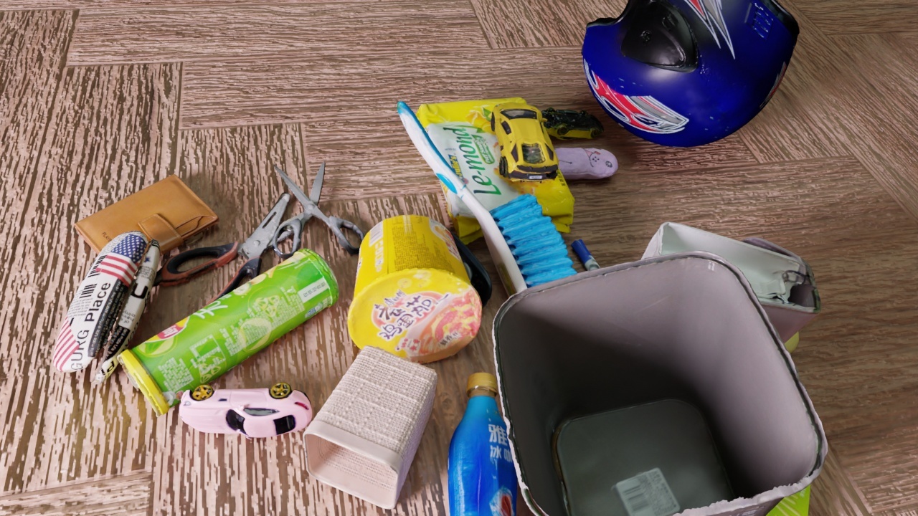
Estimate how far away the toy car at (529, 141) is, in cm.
83.5
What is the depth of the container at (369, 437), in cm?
61.4
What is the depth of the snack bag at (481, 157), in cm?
87.3
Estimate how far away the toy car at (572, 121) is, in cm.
97.9
